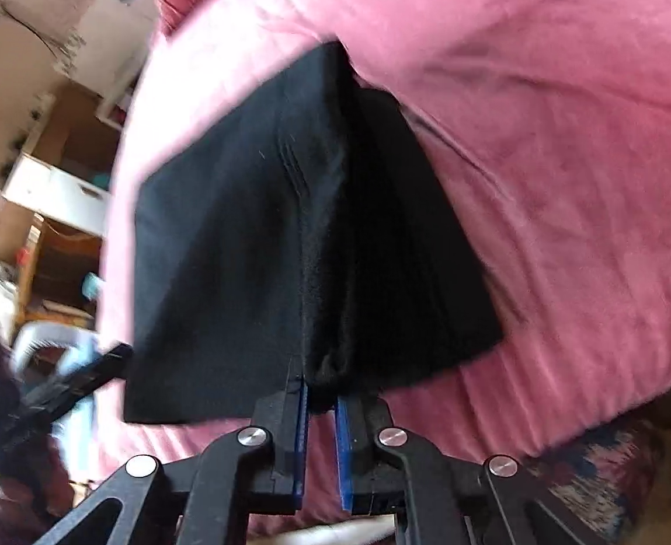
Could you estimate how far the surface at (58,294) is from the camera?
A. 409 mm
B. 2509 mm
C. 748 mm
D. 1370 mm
D
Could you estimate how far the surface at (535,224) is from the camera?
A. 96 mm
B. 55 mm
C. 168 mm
C
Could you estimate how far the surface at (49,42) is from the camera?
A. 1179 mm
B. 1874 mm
A
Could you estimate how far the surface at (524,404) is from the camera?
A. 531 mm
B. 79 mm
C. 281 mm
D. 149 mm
D
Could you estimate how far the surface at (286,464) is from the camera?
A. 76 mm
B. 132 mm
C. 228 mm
A
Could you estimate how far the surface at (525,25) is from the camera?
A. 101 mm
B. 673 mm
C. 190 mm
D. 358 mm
C
